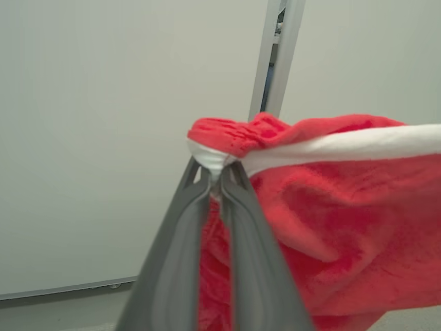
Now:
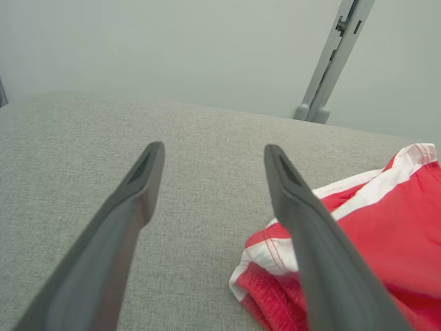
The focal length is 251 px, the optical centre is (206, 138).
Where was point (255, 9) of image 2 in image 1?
[164, 150]
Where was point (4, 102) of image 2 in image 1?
out of view
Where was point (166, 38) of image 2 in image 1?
[63, 190]
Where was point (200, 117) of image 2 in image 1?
out of view
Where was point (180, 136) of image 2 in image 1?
out of view
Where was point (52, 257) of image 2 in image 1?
out of view
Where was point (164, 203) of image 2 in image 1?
out of view
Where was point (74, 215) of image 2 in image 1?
out of view
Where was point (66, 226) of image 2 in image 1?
out of view
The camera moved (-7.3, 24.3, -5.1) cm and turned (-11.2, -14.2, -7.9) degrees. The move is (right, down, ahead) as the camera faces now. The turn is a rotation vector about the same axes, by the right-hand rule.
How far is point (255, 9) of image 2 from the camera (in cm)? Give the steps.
Match in image 1: (164, 150)
Lens distortion: small
Corrected for the turn = (164, 150) rotated by (11.2, 14.2, 7.9) degrees = (229, 99)
Parallax in y = 99 - 9 = 90 px
Pixels from centre = 99 - 138 = -39 px
Depth = (focal length * move down - pixels from centre * move ahead) / parallax = (251 * 24.3 - (-39) * (-5.1)) / 90 = (6099.3 - 198.9) / 90 = 5900.4 / 90 = 65.6 cm
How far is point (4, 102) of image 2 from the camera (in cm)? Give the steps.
Match in image 1: out of view, so can't triangulate
Estimated depth ~ 80.9 cm
